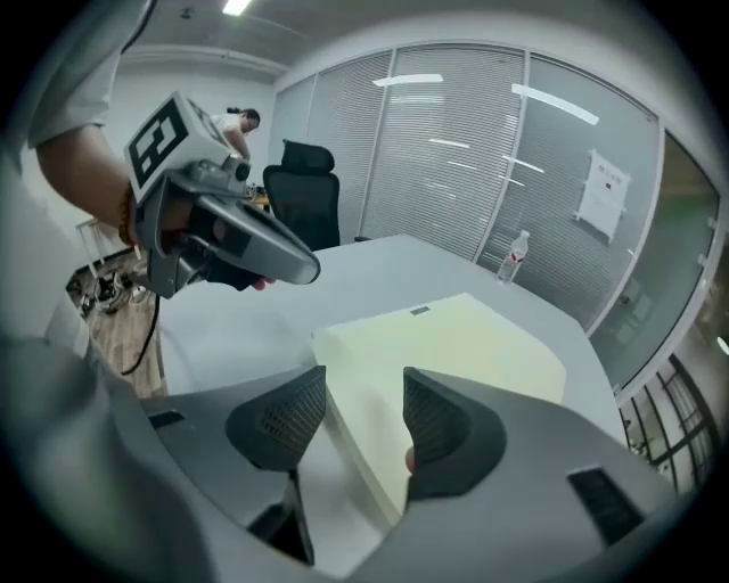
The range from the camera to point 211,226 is 9 centimeters.
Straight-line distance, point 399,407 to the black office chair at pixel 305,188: 97 centimeters.
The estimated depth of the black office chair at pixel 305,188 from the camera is 80 centimeters.
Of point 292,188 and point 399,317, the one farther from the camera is point 292,188.
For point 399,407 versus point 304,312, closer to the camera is point 399,407.
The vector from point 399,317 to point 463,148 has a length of 134 centimeters.
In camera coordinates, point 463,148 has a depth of 89 centimeters.
